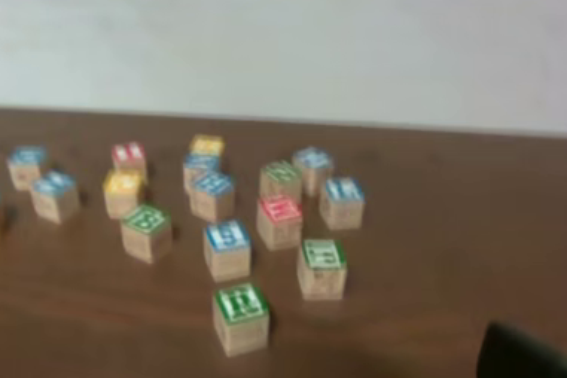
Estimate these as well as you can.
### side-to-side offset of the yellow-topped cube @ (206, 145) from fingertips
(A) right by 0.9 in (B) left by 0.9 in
B

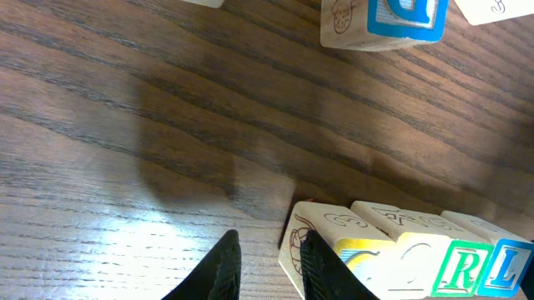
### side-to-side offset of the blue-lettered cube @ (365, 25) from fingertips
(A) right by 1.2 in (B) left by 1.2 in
A

